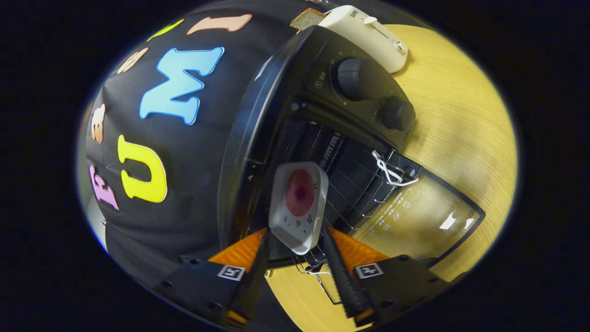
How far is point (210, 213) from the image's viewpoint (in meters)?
0.490

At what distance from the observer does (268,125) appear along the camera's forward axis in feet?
0.247

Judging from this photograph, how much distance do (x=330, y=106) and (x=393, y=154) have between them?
11.3cm

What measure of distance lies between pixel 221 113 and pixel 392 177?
1.694ft

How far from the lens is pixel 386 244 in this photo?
0.149 m

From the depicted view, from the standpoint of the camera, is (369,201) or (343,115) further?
(369,201)

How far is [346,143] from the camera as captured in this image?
0.705 feet

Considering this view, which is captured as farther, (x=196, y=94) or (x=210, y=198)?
(x=210, y=198)

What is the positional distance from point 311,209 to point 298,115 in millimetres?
145

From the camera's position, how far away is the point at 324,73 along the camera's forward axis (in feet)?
0.232

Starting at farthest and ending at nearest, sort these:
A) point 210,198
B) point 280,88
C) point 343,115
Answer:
point 210,198, point 343,115, point 280,88

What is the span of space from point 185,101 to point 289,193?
1.668 feet

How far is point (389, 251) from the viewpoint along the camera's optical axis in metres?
0.139

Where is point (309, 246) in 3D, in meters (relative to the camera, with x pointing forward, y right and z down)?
(0.172, 0.013, 0.118)

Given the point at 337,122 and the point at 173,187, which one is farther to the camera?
the point at 173,187

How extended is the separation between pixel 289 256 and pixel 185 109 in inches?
22.75

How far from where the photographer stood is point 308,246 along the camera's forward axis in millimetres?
171

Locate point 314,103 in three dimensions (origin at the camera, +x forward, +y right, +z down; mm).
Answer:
(80, 9, -45)

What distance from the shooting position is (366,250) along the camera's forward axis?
88mm

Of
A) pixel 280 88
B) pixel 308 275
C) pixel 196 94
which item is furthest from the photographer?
pixel 196 94

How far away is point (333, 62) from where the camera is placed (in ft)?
0.223

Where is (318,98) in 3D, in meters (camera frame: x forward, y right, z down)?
(0.078, 0.012, -0.047)

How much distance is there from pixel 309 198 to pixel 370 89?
163mm
